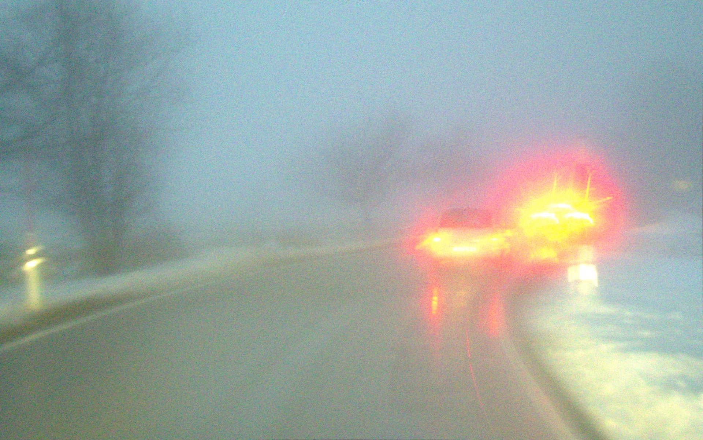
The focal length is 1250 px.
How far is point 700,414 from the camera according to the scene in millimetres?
7885

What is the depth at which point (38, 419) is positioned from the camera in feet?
26.5

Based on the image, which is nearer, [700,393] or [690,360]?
[700,393]

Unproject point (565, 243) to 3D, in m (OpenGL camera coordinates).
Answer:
(2.68, -0.34, -15.51)

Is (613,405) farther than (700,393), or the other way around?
(613,405)

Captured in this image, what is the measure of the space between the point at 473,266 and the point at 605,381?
1604 cm

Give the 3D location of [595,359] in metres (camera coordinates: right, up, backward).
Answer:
(2.29, -1.32, -11.64)

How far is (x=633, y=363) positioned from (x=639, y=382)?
2.43 ft

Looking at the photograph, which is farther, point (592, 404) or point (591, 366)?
point (591, 366)

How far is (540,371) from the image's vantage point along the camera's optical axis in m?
11.5

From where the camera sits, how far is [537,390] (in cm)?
1038

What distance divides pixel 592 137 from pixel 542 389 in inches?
222

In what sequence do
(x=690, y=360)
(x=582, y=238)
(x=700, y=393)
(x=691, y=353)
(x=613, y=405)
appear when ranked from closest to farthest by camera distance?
1. (x=700, y=393)
2. (x=613, y=405)
3. (x=690, y=360)
4. (x=691, y=353)
5. (x=582, y=238)

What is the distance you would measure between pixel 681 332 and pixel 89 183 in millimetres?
15921

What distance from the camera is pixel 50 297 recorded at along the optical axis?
1617cm

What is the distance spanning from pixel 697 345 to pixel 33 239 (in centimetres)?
838

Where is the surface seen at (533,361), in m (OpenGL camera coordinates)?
(1.78, -1.40, -12.13)

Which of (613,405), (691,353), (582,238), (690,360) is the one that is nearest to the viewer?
(613,405)

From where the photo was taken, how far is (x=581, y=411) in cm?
934

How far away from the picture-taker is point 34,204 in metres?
16.0

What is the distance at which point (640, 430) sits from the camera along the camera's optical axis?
8.43 metres

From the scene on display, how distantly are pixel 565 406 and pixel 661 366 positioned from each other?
927mm

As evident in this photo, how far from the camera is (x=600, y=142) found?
15390mm
